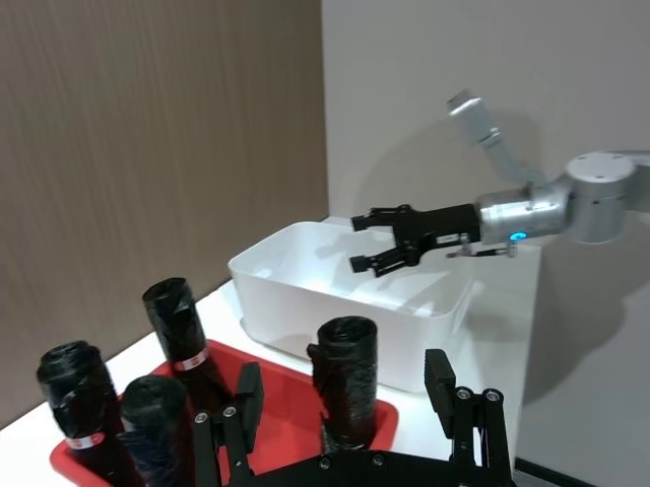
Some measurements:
In terms of distance from the camera, does the point at [36, 201] exceed the point at [359, 367]?

Yes

The point at [336, 420] vs the point at [163, 412], which is nearer the lens?

The point at [163, 412]

how far is the point at [163, 412] from the point at [36, 201] in real life

32.4 centimetres

Say the depth of the point at [634, 218].

71.9 centimetres

Pick the farther one: the point at [283, 165] or the point at [350, 239].

The point at [283, 165]

